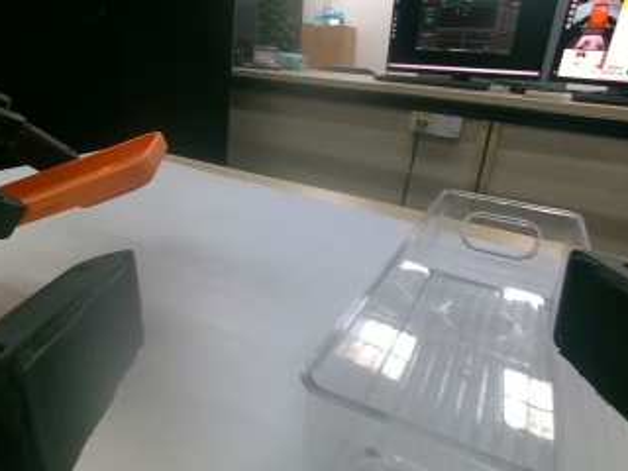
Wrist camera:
<question>From where the camera stands, is the tray near [454, 324] or the surface at [418, 40] closer?
A. the tray near [454, 324]
B. the surface at [418, 40]</question>
<answer>A</answer>
<question>Depth estimate for the surface at [581, 210], please.
A. 1.39 meters
B. 1.97 meters</question>
<answer>A</answer>
<question>which is deeper the surface at [299, 116] or the surface at [30, 99]
A. the surface at [299, 116]
B. the surface at [30, 99]</question>
<answer>A</answer>
<question>What's the depth of the surface at [574, 53] in this frame?
A. 3.29 meters
B. 1.50 meters
C. 7.22 meters</question>
<answer>B</answer>
<question>If I drew a straight line from the surface at [299, 116] to the surface at [581, 210], how long would it be?
A. 0.28 meters
B. 0.15 meters
C. 0.54 meters
D. 1.05 meters</question>
<answer>D</answer>
<question>distance from camera to the surface at [591, 93]?
A. 1.49 meters
B. 0.81 meters</question>
<answer>A</answer>
<question>Checking: how far is the surface at [591, 93] from the tray near [454, 324]?
A. 1.58 meters
B. 0.79 meters
C. 1.12 meters
D. 0.56 meters</question>
<answer>A</answer>
<question>How far does the camera sit from the surface at [334, 150]?
A. 1.66 meters
B. 3.10 meters
C. 0.89 meters</question>
<answer>A</answer>
